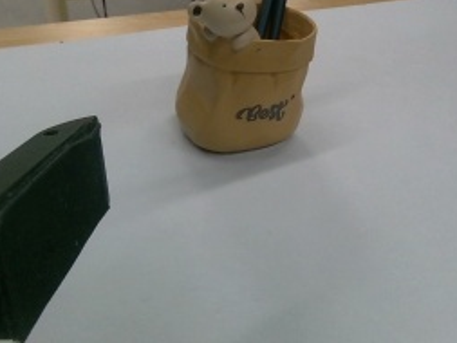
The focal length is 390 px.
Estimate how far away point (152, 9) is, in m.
2.280
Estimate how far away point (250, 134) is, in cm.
24.1
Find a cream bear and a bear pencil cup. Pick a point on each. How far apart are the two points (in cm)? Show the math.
Cream bear: at (224, 13), depth ≈ 19.3 cm
Bear pencil cup: at (237, 96), depth ≈ 22.5 cm
Gap in the image plane ≈ 3.9 cm
Depth gap = 22.5 - 19.3 = 3.2 cm
Distance = sqrt(gap in the image plane^2 + depth gap^2) = sqrt(3.9^2 + 3.2^2) = 5.0 cm
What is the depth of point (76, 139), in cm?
8.1
